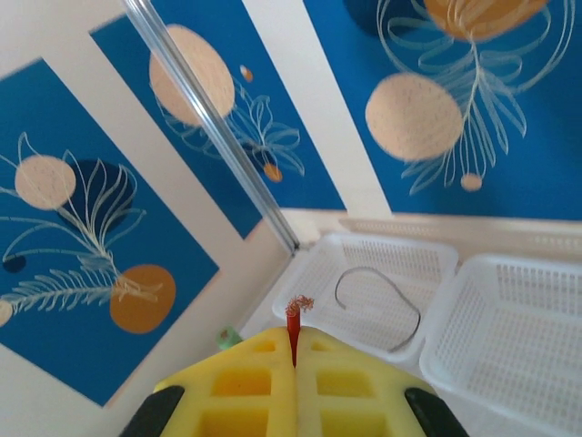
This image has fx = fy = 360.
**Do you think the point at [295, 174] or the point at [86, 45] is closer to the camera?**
point at [86, 45]

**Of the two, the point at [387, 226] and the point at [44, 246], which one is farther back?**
point at [387, 226]

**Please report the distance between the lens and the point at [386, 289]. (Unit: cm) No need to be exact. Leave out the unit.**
82

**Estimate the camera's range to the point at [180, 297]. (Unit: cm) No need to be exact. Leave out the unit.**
91

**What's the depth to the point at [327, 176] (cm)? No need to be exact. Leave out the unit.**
86

